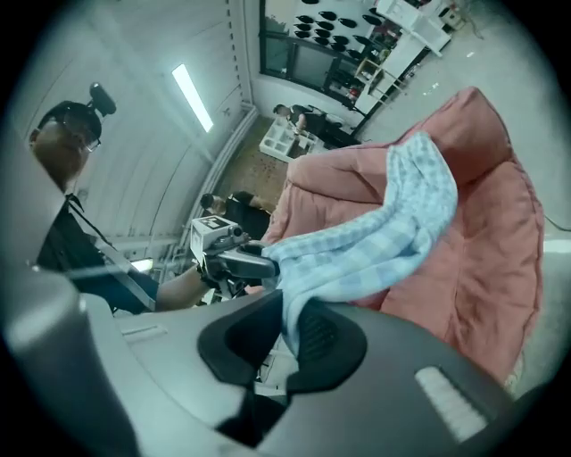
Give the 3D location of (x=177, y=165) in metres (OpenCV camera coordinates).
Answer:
(-2.030, -1.059, 1.915)

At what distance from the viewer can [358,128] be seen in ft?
8.056

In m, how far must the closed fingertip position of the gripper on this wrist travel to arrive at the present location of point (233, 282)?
0.140

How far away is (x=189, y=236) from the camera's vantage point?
260.3cm

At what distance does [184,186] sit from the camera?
7.591ft

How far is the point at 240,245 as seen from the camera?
0.724 ft

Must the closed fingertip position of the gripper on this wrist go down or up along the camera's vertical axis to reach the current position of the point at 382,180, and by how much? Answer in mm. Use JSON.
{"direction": "up", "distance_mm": 188}

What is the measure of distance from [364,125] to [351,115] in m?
0.338

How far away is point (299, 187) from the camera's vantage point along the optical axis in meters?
0.601

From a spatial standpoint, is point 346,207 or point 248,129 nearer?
point 346,207

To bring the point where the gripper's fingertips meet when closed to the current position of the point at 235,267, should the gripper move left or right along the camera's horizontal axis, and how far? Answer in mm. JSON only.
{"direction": "left", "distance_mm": 69}

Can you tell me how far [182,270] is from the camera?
2.664 meters

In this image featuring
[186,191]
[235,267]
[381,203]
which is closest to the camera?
[235,267]

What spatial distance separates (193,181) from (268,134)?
205.0cm

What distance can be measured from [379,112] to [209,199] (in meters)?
2.979

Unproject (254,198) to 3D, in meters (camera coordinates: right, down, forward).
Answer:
(-0.357, -0.258, 1.339)

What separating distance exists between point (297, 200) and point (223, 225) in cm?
38.8

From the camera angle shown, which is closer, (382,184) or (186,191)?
(382,184)

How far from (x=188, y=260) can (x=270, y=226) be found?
3.324m

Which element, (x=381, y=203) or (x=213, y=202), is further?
(x=213, y=202)

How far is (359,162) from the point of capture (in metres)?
0.379

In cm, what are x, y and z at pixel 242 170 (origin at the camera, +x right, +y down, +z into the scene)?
(-114.8, -128.2, 303.5)

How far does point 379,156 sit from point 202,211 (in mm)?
3300

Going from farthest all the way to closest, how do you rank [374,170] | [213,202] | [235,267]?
[213,202] > [374,170] > [235,267]

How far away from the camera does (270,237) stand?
21.53 inches

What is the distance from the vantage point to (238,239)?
0.226 meters

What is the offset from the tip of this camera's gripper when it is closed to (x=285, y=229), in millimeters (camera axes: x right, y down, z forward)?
(-8, -29, 434)
